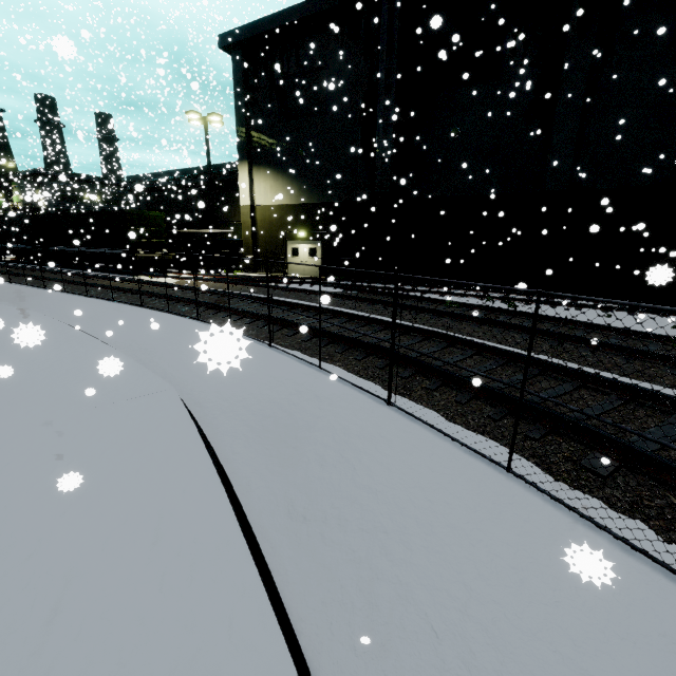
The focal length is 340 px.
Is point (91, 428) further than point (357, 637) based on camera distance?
Yes

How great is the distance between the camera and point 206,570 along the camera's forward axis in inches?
98.3

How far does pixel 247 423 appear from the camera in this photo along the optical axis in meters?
5.25

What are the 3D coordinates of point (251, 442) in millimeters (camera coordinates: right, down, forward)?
(-1244, 1503, 4883)

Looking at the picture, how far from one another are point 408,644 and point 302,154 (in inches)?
986

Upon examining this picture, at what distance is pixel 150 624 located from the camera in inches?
84.2

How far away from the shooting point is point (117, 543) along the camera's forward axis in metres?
2.71

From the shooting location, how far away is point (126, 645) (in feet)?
6.65

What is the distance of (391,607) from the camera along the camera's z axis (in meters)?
2.53

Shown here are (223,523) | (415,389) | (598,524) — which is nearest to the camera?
(223,523)

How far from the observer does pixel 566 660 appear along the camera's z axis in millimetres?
2148

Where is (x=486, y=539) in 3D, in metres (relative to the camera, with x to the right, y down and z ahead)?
(1.32, 1.78, 3.00)

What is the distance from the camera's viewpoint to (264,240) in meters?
26.0

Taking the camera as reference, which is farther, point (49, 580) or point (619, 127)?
point (619, 127)

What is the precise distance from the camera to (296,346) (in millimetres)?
8328

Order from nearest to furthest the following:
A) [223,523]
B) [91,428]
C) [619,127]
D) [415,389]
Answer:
[223,523]
[91,428]
[415,389]
[619,127]

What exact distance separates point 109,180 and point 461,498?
94.4m

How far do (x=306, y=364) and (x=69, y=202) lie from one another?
8601cm

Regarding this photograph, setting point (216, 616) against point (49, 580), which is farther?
point (49, 580)

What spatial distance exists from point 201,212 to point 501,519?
33792mm

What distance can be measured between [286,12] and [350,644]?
2800 centimetres

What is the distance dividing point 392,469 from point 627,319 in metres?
13.0

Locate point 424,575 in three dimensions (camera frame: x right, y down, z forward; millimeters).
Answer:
(684, 1884, 2686)
